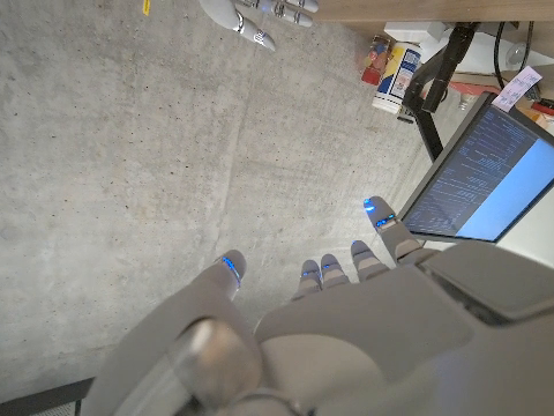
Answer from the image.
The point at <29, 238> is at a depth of 81.5 cm.
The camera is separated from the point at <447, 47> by 59.1 cm.
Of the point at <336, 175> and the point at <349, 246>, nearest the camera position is the point at <336, 175>.
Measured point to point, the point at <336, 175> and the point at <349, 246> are 54.0 cm apart.
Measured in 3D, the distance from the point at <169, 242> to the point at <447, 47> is 104.7 cm.
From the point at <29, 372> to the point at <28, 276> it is 43.5 cm.
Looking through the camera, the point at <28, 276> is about 85.7 cm away.
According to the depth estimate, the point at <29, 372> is 100.4 cm from the camera.
